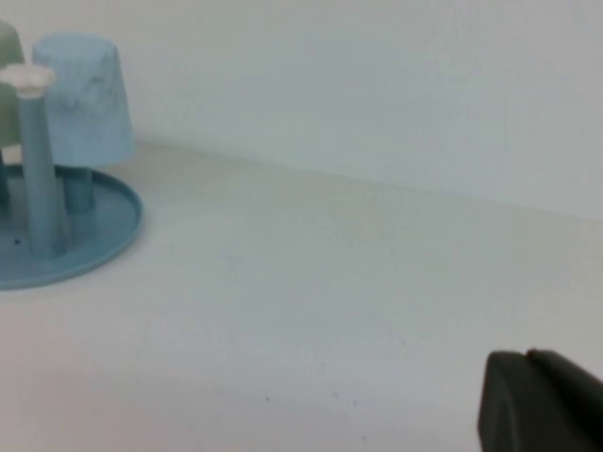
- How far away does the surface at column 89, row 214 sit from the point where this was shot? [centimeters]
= 45.4
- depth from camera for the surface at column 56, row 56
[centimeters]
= 37.4
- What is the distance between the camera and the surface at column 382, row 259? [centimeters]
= 45.6
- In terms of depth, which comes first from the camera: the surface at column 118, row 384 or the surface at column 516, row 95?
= surface at column 118, row 384
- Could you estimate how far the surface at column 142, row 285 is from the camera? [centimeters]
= 40.0
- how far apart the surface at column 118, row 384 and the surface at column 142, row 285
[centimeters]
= 8.9
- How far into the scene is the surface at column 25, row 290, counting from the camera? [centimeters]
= 38.3
